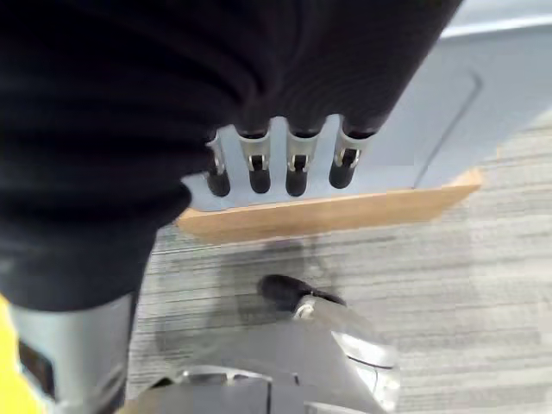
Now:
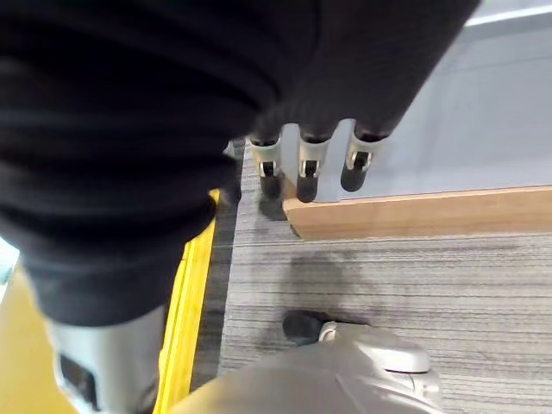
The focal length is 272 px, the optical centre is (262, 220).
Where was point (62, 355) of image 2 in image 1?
on the gripper
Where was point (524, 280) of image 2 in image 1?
[399, 267]
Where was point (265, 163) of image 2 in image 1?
moved
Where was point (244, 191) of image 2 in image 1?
hidden
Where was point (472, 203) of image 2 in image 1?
[345, 210]
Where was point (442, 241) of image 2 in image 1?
[334, 237]
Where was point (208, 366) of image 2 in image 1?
hidden
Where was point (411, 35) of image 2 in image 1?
on the gripper
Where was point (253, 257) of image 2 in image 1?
[160, 266]
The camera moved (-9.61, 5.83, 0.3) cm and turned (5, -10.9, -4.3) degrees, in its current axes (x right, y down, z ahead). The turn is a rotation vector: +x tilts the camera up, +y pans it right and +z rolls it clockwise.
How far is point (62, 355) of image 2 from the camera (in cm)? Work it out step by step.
In image 1: it moves with the camera, so can't triangulate
Depth ~ 6.7 cm
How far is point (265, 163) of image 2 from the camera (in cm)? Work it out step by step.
In image 1: it moved, so can't triangulate
Depth ~ 22.3 cm
